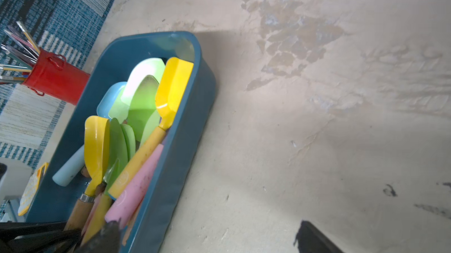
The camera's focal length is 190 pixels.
> Moving the wooden handle @ (x=145, y=150) which way, right or left, would make it more off-centre in the picture?
Options: left | right
left
> Sweeping a ruler's edge bottom-to-top across the picture, which object does it meet first, the pink handle @ (x=119, y=213) or the yellow shovel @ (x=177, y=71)?
Options: the yellow shovel | the pink handle
the pink handle
> With the gripper at the image centre, which of its sides is less likely to bump the wooden handle @ (x=145, y=150), left or right?
Options: right | left
right
